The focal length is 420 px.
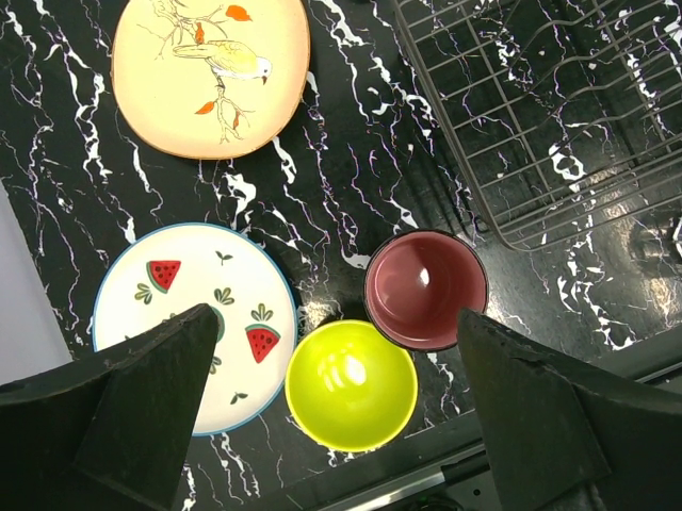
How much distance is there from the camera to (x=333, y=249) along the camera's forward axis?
16.16 inches

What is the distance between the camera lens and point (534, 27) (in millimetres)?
399

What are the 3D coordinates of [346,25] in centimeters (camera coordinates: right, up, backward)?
(0.4, 23.5, -41.4)

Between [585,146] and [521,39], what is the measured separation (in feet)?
0.395

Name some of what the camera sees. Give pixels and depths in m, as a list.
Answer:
- peach plate [211,69]: 0.415 m
- lime-green bowl [352,384]: 0.387 m
- pink mug [426,290]: 0.305 m

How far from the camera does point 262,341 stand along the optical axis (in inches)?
15.97

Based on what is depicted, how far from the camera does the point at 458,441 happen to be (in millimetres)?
409

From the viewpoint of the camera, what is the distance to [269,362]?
1.324 feet

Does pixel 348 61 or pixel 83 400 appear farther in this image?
pixel 348 61

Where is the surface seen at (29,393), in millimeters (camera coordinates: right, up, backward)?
(-52, -22, -68)

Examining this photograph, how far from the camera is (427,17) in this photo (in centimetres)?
40.2

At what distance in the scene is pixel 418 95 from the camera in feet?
1.334

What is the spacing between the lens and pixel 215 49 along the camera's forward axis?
41.5 cm

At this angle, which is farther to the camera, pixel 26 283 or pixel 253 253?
pixel 26 283

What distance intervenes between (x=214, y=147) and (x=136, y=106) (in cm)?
9.0

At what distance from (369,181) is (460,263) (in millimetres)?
153

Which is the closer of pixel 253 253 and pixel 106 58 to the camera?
pixel 253 253

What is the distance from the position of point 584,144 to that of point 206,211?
0.376 metres
